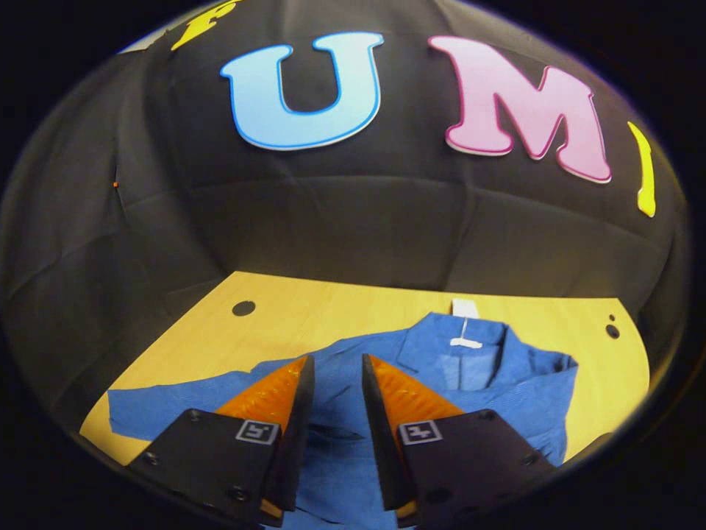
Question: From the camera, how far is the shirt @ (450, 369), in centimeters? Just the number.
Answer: 28

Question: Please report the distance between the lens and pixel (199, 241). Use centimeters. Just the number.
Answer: 51

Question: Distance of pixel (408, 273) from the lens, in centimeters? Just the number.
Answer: 47

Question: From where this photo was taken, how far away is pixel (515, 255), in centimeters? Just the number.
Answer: 39

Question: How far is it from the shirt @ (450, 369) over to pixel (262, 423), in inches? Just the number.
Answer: 12

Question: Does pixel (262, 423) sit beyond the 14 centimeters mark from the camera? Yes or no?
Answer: no

